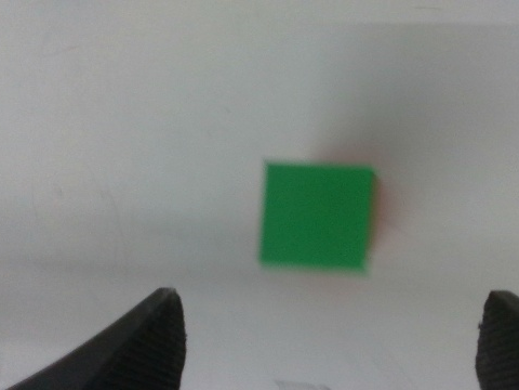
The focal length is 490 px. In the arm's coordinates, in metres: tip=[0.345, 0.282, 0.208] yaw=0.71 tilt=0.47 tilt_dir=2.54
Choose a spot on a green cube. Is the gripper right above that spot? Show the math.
Green cube: pixel (317, 204)
Spot straight below the gripper: (354, 279)
Gap right in the image ≈ -0.012 m
Gap up in the image ≈ 0.038 m
Image right, in the arm's axes = (cos(yaw), sin(yaw)) = (cos(0.71), sin(0.71)) = (0.758, 0.652)
Image up, in the arm's axes = (-sin(yaw), cos(yaw)) = (-0.652, 0.758)
Move = gap right * image right + gap up * image up = -0.012 * (0.758, 0.652) + 0.038 * (-0.652, 0.758) = (-0.034, 0.021) m
Target = tip + move = (0.345, 0.282) + (-0.034, 0.021) = (0.311, 0.303) m
Distance to move = sqrt((-0.034)^2 + 0.021^2) = 0.040 m
Lined up (within 0.02 m)? 0.040 >= 0.02, so no
